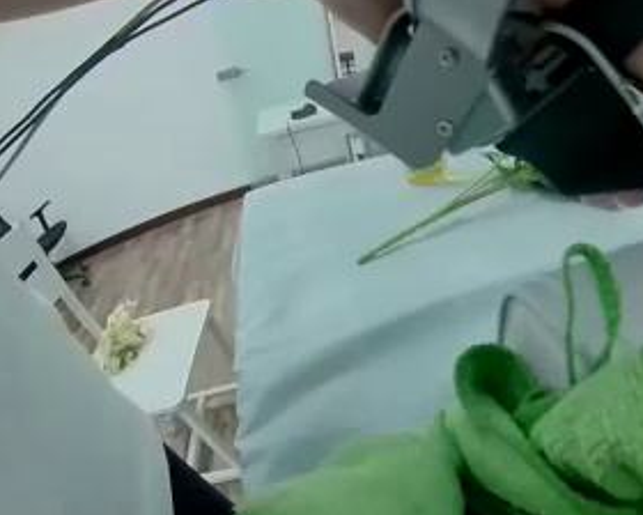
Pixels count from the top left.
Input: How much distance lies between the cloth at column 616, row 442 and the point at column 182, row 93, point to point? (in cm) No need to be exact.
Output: approx. 330 cm
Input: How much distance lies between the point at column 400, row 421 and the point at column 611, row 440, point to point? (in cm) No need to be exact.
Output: approx. 10 cm
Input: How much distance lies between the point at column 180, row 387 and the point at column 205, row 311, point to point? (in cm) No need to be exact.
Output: approx. 28 cm
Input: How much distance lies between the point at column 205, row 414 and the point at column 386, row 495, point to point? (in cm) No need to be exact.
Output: approx. 144 cm
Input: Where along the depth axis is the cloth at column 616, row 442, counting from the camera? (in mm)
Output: approx. 50 mm
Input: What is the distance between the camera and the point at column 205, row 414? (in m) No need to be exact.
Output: approx. 1.31 m
